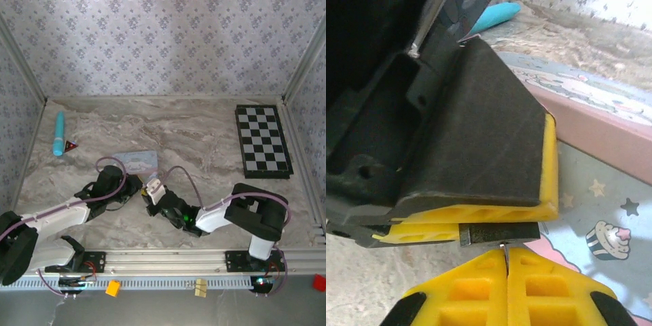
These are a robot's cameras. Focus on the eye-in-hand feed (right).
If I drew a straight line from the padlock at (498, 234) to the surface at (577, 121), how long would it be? 0.050 metres
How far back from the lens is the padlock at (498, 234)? 0.092 metres
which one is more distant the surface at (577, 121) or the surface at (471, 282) the surface at (577, 121)
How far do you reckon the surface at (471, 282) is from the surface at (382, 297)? 0.121 metres
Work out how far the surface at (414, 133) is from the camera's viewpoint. 0.067 metres
